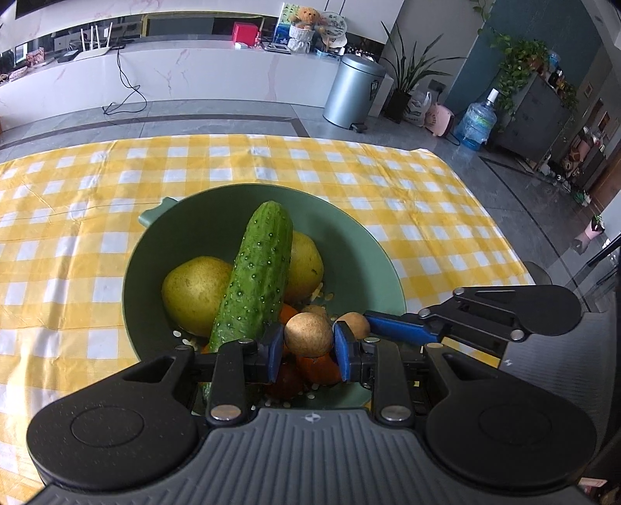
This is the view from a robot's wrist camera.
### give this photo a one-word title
produce

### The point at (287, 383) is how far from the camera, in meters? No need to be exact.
0.19m

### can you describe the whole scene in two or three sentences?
a black gripper with blue-lined fingers reaches into a green bowl holding a cucumber, yellow fruit and some round brownish items. the bowl sits on a yellow and white checked tablecloth. behind it is a room with a grey tiled floor, a metal bin, potted plants and a big water bottle.

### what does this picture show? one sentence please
a gripper reaching into a green bowl of produce on a checked tablecloth.

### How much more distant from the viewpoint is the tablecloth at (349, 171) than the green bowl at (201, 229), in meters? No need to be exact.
0.21m

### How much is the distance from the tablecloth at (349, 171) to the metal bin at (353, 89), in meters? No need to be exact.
1.13m

